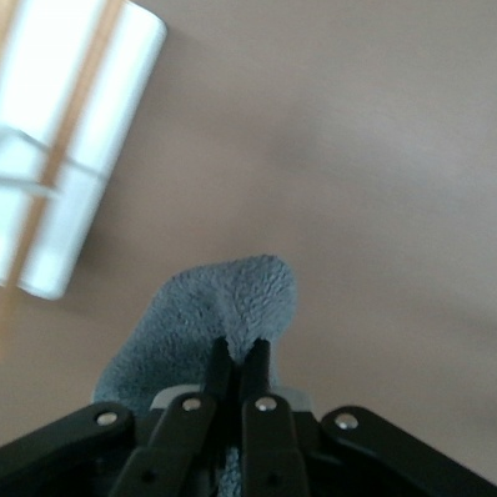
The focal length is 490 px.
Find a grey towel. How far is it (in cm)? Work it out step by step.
Position in the image: (240, 300)
Endpoints: (99, 377), (292, 274)
Apparent size = √((292 - 99)² + (377 - 274)²) = 219 px
Real size ≈ 7.5 cm
Depth = focal length · real size / apparent size = 490 · 7.5 / 219 = 16.8 cm
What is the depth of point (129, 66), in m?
0.357
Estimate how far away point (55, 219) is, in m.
0.379
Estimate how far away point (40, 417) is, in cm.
43.6
